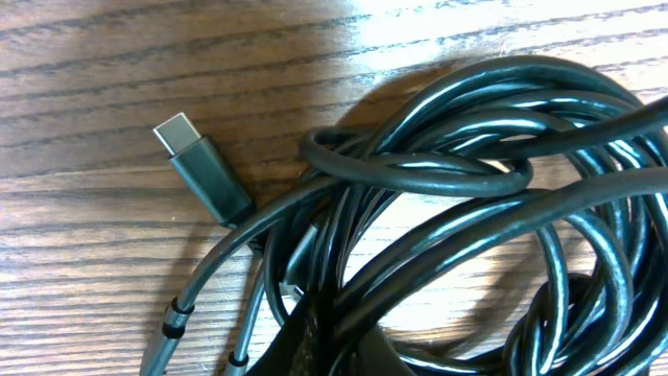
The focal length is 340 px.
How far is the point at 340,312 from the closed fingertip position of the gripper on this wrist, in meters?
0.02

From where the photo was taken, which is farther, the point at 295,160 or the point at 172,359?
the point at 172,359

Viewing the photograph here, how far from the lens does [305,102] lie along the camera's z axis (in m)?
0.09

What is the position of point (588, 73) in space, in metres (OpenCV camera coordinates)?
(0.058, -0.026, 0.077)

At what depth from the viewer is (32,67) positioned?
0.08 metres

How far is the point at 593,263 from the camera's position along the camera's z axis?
0.384ft

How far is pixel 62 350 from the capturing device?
0.357 feet

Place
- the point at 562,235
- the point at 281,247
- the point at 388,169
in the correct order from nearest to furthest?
the point at 388,169 < the point at 281,247 < the point at 562,235

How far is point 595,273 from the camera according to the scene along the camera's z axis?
9.8cm

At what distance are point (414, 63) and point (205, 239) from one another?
75mm

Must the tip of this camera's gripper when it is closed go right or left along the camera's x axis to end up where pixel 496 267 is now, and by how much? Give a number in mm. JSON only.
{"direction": "right", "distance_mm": 56}

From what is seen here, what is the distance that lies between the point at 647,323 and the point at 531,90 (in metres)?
0.08

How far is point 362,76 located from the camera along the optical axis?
0.08 metres

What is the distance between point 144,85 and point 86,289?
2.59 inches

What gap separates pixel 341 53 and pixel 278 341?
0.07m

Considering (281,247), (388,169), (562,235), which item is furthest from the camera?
(562,235)

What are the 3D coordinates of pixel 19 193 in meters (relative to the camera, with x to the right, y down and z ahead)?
(-0.082, 0.001, 0.087)

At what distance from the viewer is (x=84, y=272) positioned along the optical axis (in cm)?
9.8

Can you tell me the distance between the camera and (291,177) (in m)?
0.09

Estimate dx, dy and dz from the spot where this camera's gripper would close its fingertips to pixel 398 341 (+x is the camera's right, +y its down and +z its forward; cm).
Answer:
(2.4, 2.2, 2.8)

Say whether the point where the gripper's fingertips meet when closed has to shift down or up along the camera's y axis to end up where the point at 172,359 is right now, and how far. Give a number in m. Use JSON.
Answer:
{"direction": "down", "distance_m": 0.025}

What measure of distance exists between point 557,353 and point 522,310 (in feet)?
0.07

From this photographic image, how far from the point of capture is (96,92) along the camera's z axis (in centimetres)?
7.9

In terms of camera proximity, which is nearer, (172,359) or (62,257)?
(62,257)

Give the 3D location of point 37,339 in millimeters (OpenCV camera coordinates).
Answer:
(-94, 48, 106)

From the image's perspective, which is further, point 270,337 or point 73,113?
point 270,337

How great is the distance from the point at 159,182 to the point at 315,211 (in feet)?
0.14
